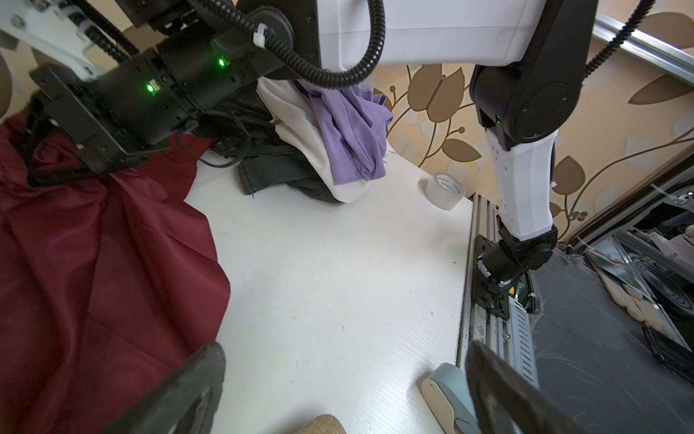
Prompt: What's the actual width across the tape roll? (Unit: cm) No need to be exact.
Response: 9

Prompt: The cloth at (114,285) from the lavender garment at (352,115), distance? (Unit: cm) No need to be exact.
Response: 38

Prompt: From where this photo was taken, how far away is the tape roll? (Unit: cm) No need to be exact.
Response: 59

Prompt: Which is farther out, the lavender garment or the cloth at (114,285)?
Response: lavender garment

